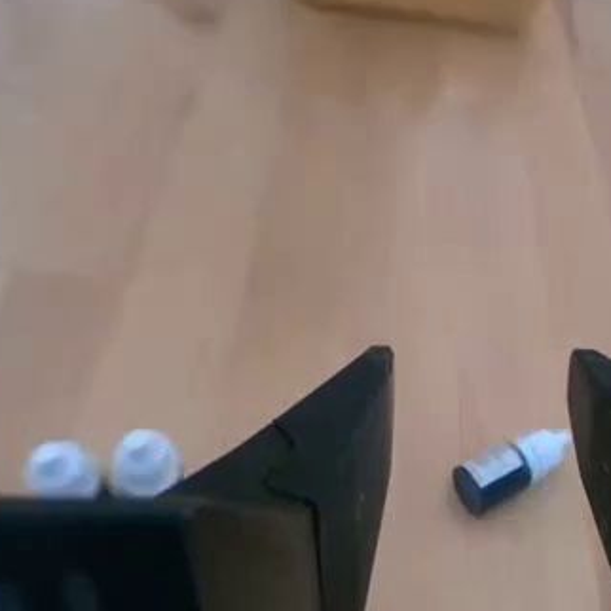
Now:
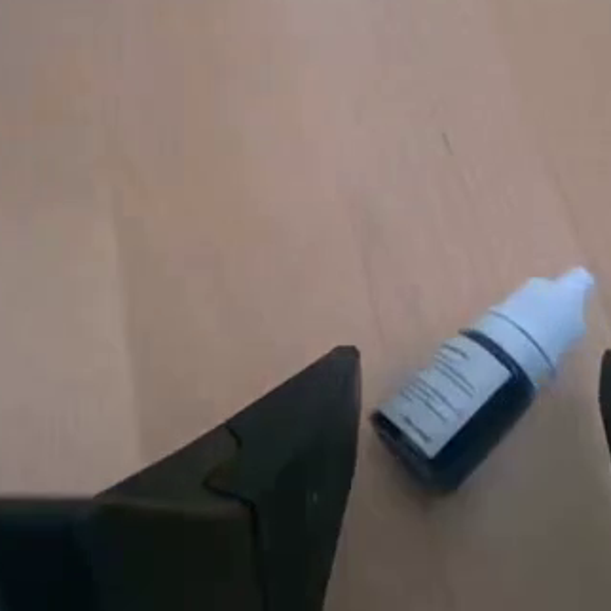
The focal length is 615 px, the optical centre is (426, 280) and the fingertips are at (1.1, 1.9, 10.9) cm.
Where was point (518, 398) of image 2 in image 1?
[525, 478]
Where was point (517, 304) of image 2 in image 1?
[533, 435]
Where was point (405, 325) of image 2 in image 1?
[475, 434]
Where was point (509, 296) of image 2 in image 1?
[531, 434]
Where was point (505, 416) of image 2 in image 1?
[518, 485]
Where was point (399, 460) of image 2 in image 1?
[458, 493]
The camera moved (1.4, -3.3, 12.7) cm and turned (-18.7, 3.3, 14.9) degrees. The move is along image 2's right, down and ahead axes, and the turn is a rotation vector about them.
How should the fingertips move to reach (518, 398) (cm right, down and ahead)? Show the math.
Match in image 1: (525, 478)
Lens distortion: small
With the camera's turn undone = (525, 478) rotated by (18.7, -3.3, -14.9) degrees = (505, 247)
Parallax in y = 247 - 398 = -151 px
Pixels from centre = 247 - 280 = -33 px
Depth = (focal length * move down - pixels from centre * move ahead) / parallax = (615 * (-3.3) - (-33) * 12.7) / (-151) = (-2029.5 - (-419.1)) / (-151) = -1610.4 / (-151) = 10.7 cm
Right of the camera = (x - centre x) * depth / focal length = (518 - 426) * 10.7 / 615 = 1.6 cm
Down from the camera = (y - centre y) * depth / focal length = (398 - 280) * 10.7 / 615 = 2.1 cm
From the fingertips = (right, down, depth) - fingertips = (1.6, 2.1, 10.7) - (1.1, 1.9, 10.9) = (0.5, 0.2, -0.2) cm
Between the fingers? yes
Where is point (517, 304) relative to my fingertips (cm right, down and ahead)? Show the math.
Match in image 1: (533, 435)
Lens distortion: small
With the camera's turn undone = (533, 435) rotated by (18.7, -3.3, -14.9) degrees = (504, 206)
Parallax in y = 206 - 304 = -98 px
Pixels from centre = 206 - 280 = -74 px
Depth = (focal length * move down - pixels from centre * move ahead) / parallax = (615 * (-3.3) - (-74) * 12.7) / (-98) = (-2029.5 - (-939.8)) / (-98) = -1089.7 / (-98) = 11.1 cm
Right of the camera = (x - centre x) * depth / focal length = (517 - 426) * 11.1 / 615 = 1.6 cm
Down from the camera = (y - centre y) * depth / focal length = (304 - 280) * 11.1 / 615 = 0.4 cm
From the fingertips = (right, down, depth) - fingertips = (1.6, 0.4, 11.1) - (1.1, 1.9, 10.9) = (0.5, -1.5, 0.2) cm
Between the fingers? maybe
